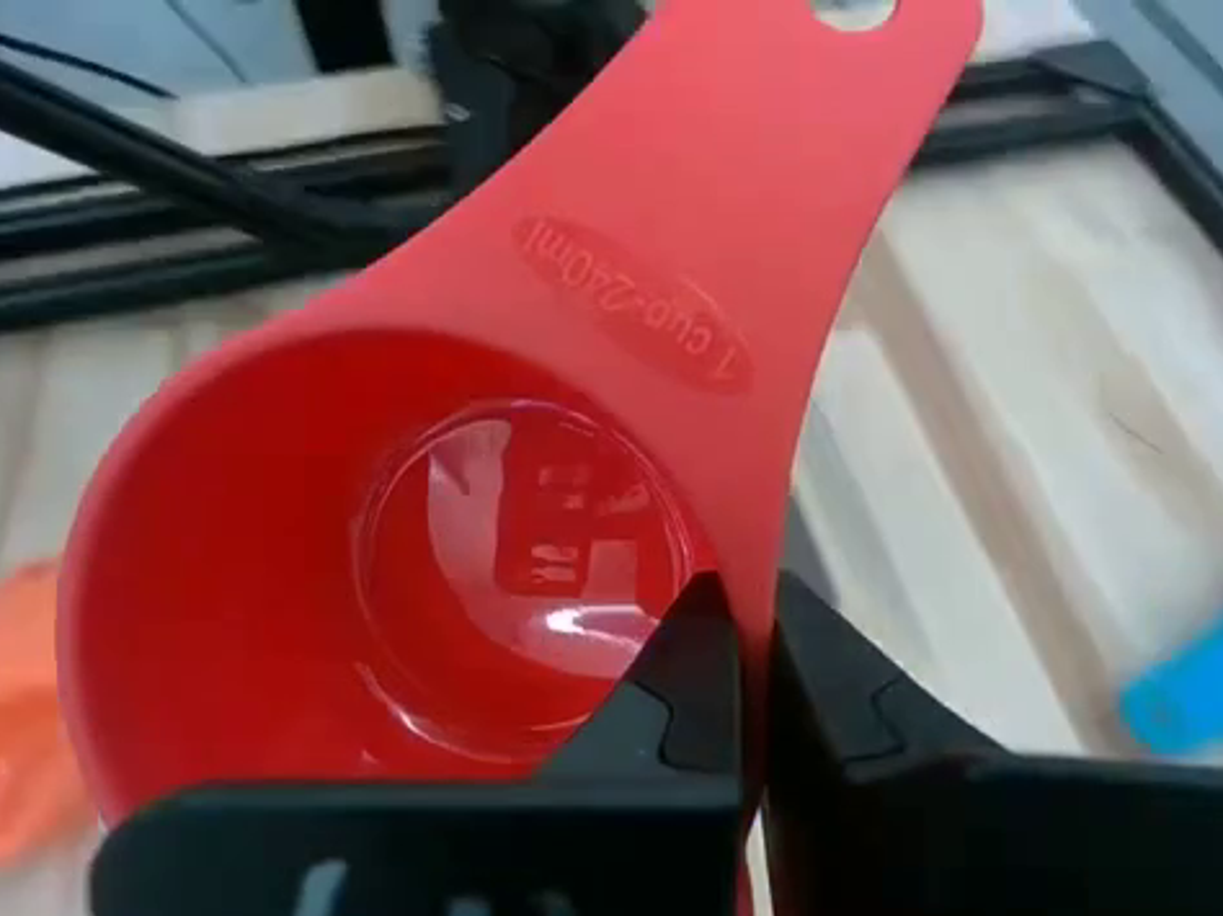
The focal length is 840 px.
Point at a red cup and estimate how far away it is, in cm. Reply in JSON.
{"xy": [414, 501], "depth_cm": 13.2}
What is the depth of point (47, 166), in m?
0.492
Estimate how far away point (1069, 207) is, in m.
0.510
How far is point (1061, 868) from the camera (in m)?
0.036
